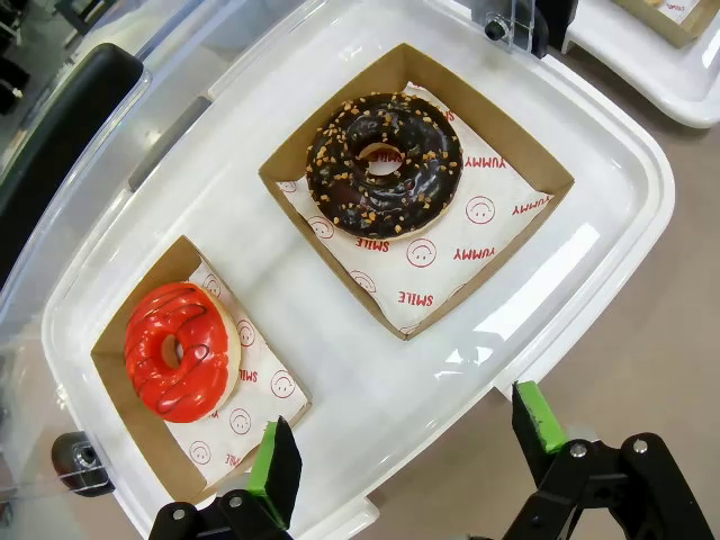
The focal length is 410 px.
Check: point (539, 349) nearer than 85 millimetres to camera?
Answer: no
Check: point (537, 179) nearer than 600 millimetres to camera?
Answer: yes
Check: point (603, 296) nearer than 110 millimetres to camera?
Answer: no
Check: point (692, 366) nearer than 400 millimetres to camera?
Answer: yes
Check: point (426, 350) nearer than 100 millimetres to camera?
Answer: no
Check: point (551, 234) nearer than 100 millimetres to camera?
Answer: no
